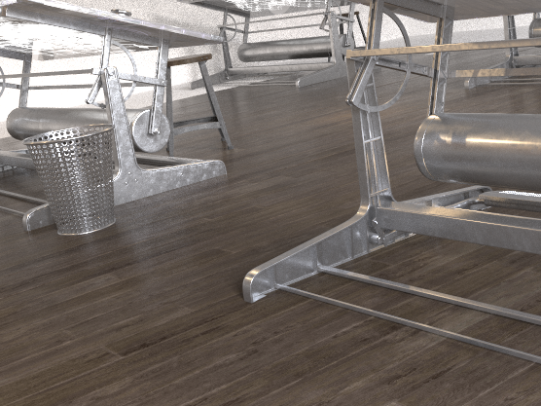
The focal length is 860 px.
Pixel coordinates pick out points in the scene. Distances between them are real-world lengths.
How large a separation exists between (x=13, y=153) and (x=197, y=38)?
163 cm

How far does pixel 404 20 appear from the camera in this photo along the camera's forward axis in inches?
458

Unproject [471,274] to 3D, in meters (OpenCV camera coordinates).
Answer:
(0.51, 0.18, 2.20)

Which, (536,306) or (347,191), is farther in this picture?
(347,191)

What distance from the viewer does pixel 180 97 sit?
8013mm

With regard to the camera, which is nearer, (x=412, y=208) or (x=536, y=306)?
(x=536, y=306)

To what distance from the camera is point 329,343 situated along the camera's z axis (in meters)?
1.90

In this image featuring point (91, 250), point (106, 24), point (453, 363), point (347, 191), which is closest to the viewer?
point (453, 363)

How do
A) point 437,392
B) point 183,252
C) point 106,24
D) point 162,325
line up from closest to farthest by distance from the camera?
point 437,392, point 162,325, point 183,252, point 106,24

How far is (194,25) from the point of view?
9640 millimetres

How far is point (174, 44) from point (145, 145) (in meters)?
0.50

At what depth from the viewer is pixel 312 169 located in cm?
379

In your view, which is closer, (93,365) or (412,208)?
(93,365)

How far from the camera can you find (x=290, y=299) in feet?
7.24

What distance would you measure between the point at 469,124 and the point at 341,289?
0.57m

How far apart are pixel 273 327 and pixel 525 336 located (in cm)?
57

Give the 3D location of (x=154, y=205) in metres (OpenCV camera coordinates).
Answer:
(-0.48, 0.01, 3.55)

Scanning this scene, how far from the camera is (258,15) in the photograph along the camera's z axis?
893 centimetres

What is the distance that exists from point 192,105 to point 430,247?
193 inches

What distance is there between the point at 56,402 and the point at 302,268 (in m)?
0.80

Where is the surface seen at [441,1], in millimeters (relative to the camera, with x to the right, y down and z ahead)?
(488, -575, 2448)

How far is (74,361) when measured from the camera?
2016 millimetres

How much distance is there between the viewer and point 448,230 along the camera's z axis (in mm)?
2245
